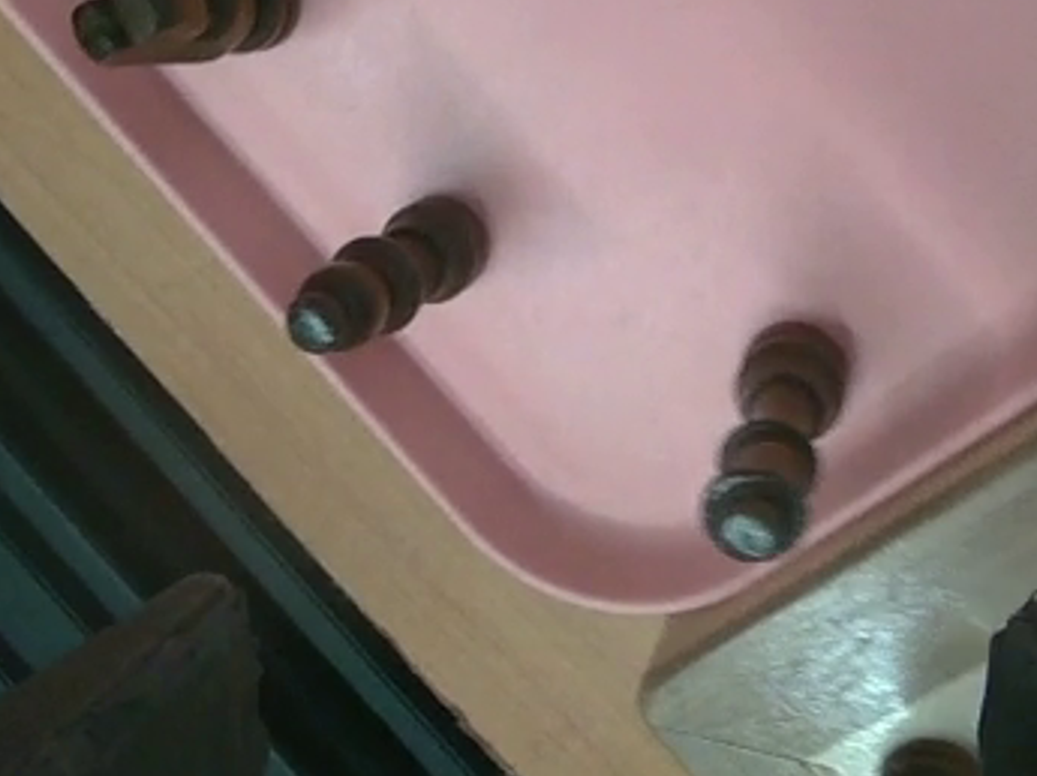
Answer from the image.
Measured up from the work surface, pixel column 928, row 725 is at 25 mm.
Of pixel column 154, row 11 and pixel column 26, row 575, pixel column 154, row 11 is higher.
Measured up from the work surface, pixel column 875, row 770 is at 25 mm.
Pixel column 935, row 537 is 25 mm above the work surface.
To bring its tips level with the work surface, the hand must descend 95 mm.
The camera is 174 mm above the work surface.
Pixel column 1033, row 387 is 15 mm above the work surface.
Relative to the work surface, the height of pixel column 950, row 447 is 16 mm.
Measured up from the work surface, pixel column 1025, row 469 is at 25 mm.
